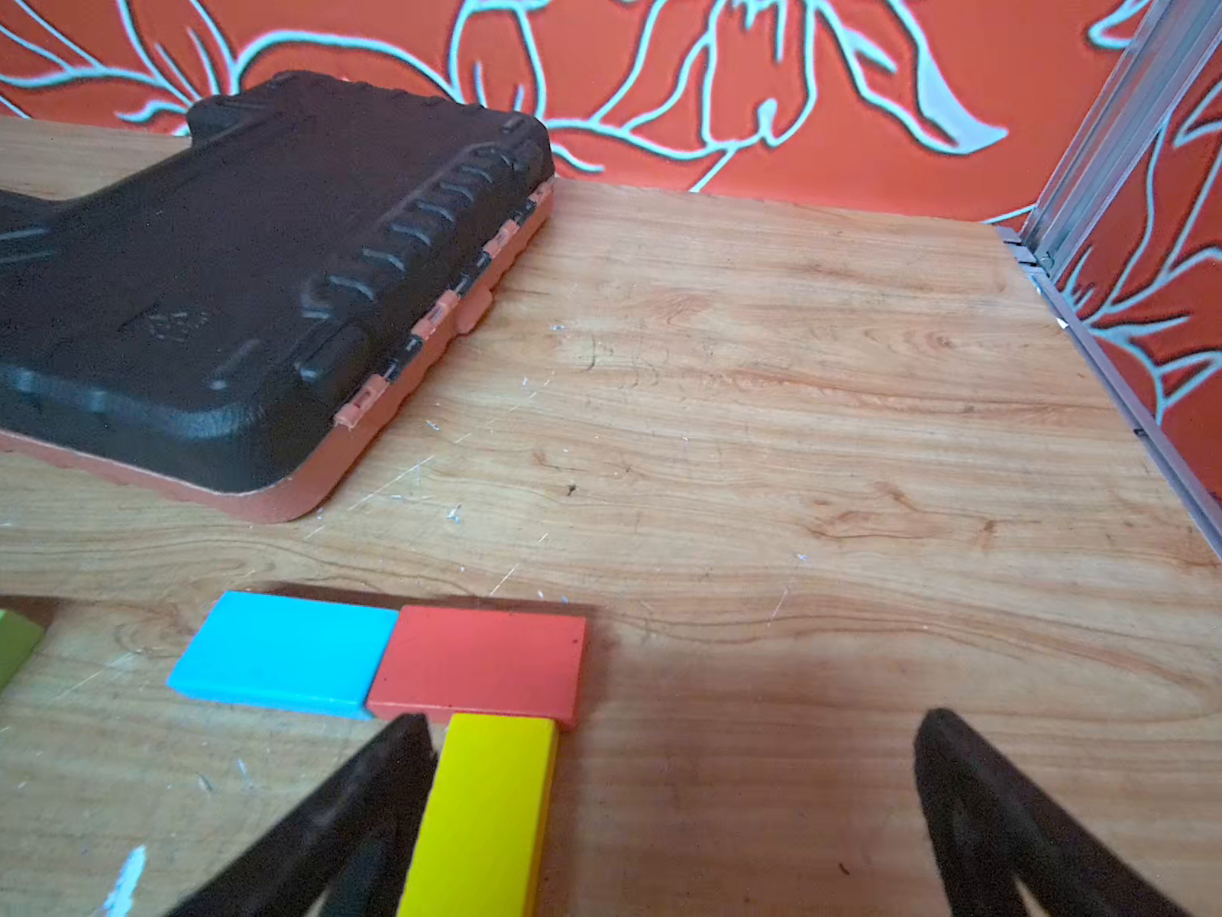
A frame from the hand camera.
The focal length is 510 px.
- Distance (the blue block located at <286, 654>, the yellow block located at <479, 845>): 8.2 centimeters.
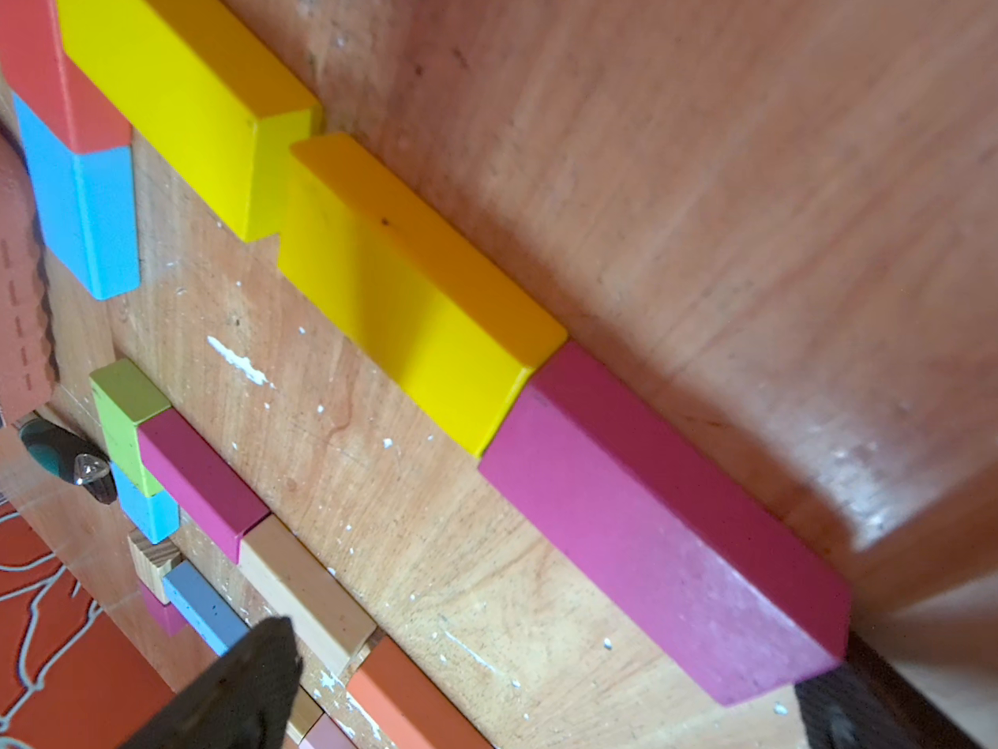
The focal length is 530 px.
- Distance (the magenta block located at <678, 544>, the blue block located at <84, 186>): 17.7 centimeters.
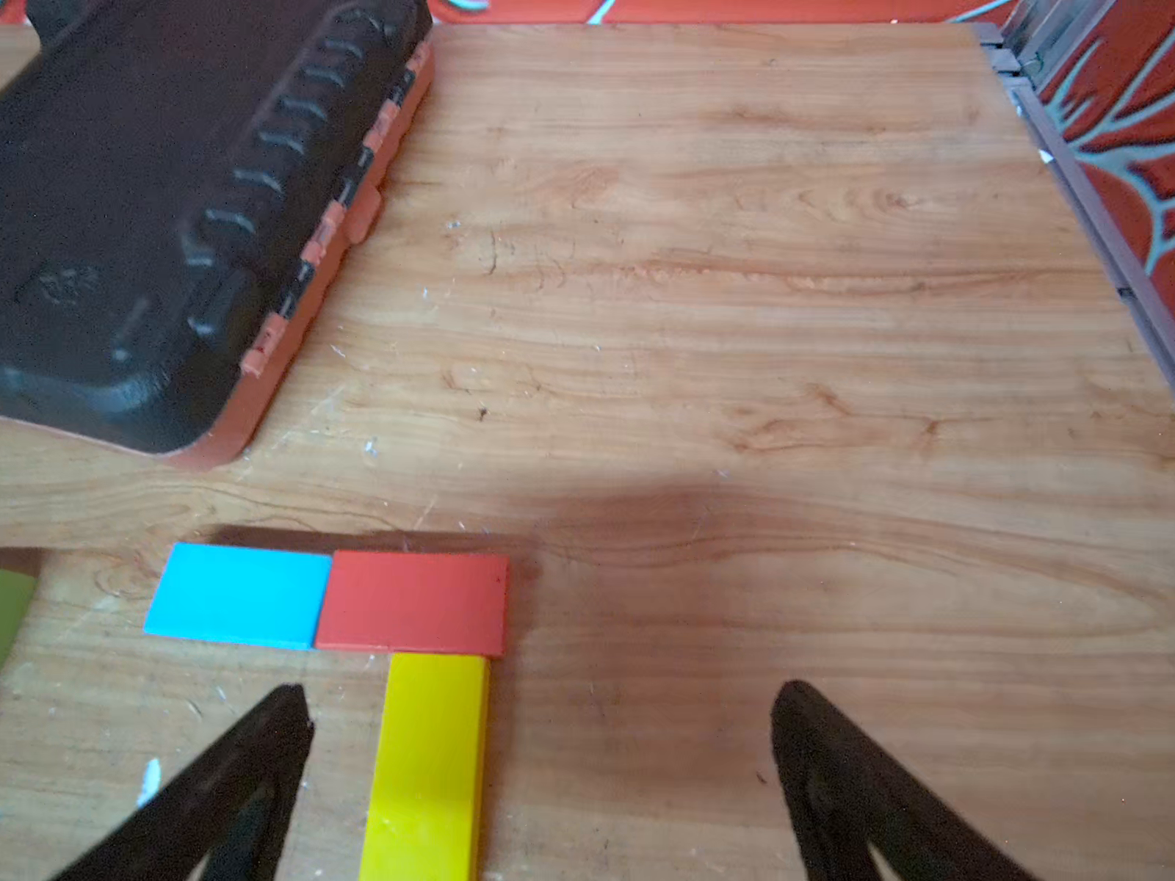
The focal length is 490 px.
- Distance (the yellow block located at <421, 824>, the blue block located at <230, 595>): 9.3 centimeters.
